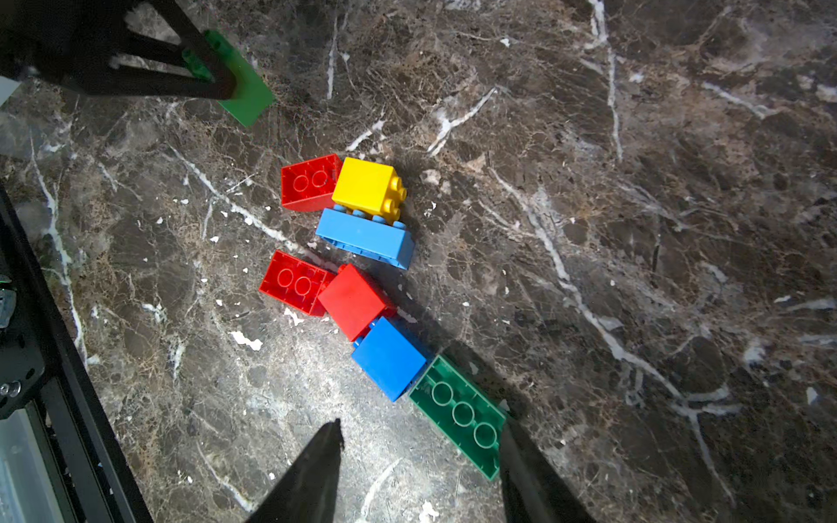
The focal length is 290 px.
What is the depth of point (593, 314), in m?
0.191
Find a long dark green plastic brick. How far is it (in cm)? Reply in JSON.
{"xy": [443, 393], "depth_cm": 18.4}
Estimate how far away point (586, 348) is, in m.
0.189
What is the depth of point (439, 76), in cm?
24.7
